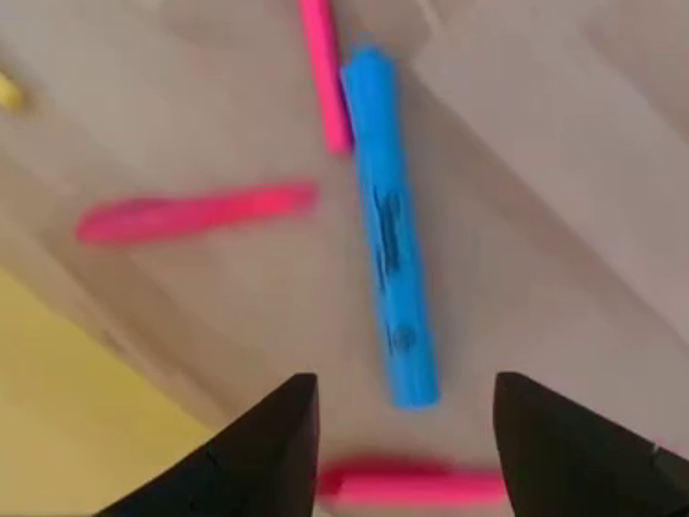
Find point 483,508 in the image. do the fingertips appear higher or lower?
Higher.
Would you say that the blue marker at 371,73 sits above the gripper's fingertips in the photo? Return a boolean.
True.
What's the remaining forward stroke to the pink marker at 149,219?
Roughly 11.6 centimetres.
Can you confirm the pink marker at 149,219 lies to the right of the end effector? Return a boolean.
False
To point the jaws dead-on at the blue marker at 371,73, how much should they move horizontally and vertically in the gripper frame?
0.6 centimetres to the left, 5.8 centimetres up.
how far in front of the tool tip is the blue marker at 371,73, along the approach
Roughly 10.8 centimetres.
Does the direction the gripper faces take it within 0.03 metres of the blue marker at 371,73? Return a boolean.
False
